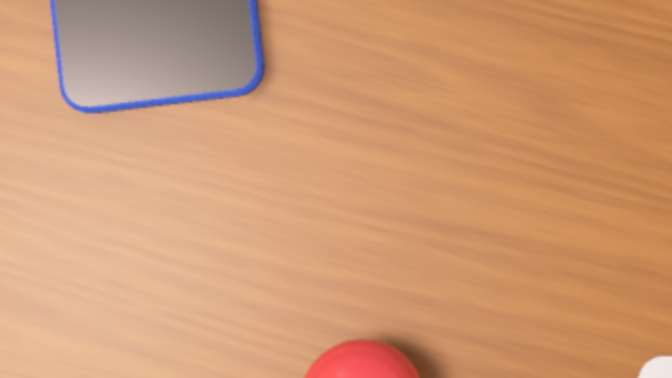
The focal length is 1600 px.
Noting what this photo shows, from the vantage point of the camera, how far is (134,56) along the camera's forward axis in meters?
0.580

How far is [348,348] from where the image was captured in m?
0.545

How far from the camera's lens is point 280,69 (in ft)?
1.910

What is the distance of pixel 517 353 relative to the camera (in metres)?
0.569

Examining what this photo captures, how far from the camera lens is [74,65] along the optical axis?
1.910 feet

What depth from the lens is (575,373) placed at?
0.566m

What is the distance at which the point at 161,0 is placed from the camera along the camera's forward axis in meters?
0.579

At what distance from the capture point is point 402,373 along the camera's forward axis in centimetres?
54.1

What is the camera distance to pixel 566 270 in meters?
0.568
